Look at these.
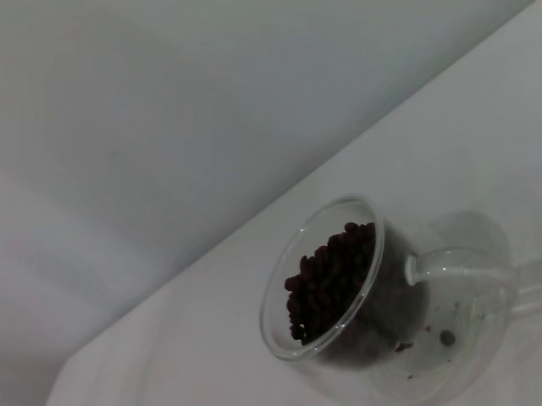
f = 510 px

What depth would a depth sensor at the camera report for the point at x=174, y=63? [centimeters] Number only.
45.3
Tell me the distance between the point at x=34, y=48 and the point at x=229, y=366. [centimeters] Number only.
32.1
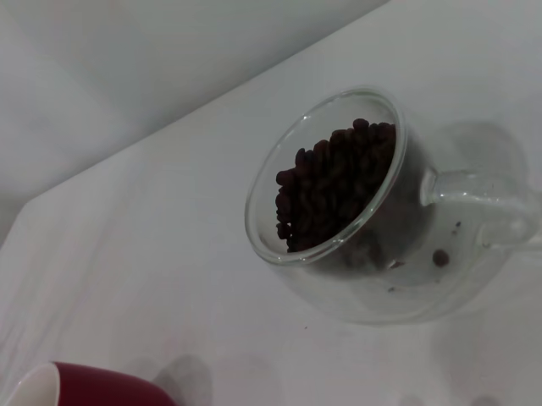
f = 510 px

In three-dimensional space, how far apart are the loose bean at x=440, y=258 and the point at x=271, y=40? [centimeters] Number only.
30.5
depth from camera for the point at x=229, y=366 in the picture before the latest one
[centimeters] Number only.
43.4
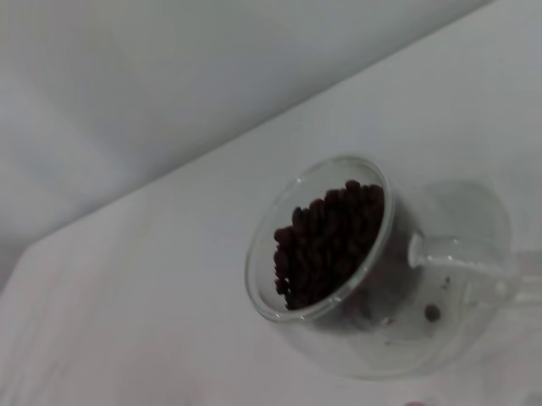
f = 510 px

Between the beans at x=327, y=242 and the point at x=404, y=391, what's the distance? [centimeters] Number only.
8.1
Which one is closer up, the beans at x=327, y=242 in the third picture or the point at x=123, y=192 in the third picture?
beans at x=327, y=242 in the third picture
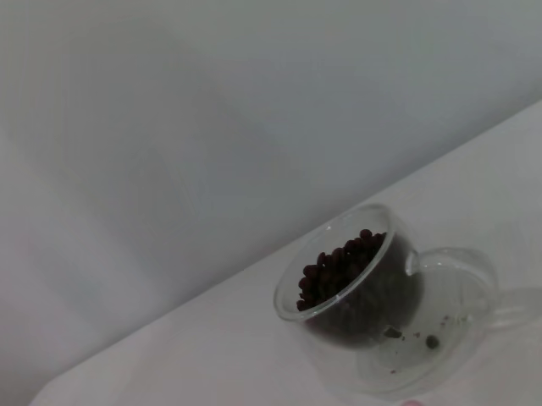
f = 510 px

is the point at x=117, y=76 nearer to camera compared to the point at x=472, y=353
no
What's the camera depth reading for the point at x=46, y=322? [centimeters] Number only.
78.4
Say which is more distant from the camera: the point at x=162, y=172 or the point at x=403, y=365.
point at x=162, y=172
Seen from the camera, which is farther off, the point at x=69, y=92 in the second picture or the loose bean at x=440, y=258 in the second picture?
point at x=69, y=92 in the second picture
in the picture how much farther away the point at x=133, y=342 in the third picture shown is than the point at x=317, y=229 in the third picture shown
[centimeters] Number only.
20.1
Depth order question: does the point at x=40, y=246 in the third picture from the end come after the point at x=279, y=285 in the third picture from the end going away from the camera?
yes
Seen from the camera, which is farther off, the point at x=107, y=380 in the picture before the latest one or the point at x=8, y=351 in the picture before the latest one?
point at x=8, y=351 in the picture before the latest one
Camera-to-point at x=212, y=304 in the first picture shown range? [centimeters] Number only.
52.8
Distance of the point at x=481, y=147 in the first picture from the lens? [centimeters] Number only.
32.8
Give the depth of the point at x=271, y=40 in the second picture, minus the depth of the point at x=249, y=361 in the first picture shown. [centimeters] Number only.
6.6
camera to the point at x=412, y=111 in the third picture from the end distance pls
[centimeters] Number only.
32.2
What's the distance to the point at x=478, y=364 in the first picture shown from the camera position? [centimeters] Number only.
24.4
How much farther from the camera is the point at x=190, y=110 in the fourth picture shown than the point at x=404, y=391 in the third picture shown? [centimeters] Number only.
28.5
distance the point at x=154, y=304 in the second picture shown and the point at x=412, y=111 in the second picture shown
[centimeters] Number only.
25.2
